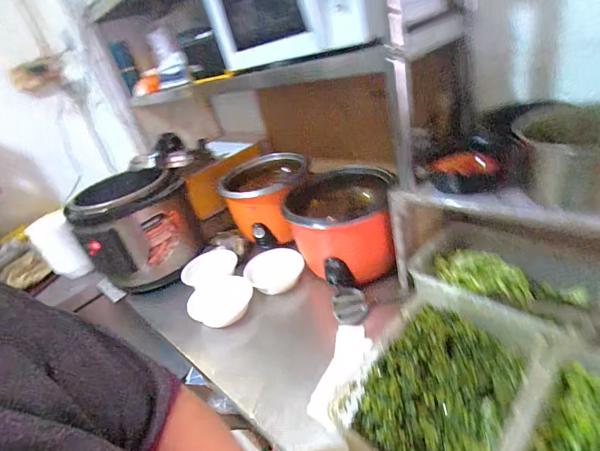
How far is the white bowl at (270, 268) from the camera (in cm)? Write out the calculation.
Endpoints: (243, 270), (303, 270)
Actual size ≈ 16.5 cm
Size in pixels = 303 − 243 = 60 px
Focal length ≈ 340 px
Depth = focal length × actual size / size in pixels = 340 × 16.5 / 60 = 93.5 cm
